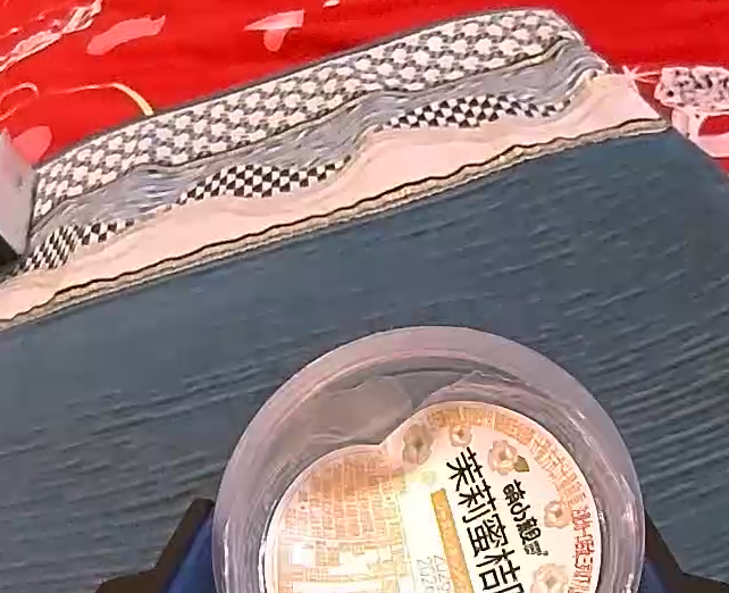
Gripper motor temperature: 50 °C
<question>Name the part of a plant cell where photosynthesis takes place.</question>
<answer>The chloroplast</answer>
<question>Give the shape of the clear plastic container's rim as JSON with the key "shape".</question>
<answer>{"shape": "round"}</answer>
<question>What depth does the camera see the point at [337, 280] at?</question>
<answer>approximately 11.8in</answer>
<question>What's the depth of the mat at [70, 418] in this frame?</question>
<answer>approximately 11.0in</answer>
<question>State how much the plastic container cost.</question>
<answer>Can't tell from the photo</answer>
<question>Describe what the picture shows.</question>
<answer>A clear round plastic tub with a label bearing Chinese writing is in front of a dark blue-grey cloth with a patterned border, with red patterned fabric behind it.</answer>
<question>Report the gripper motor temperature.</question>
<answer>The gripper motor temperature is 50 °C.</answer>
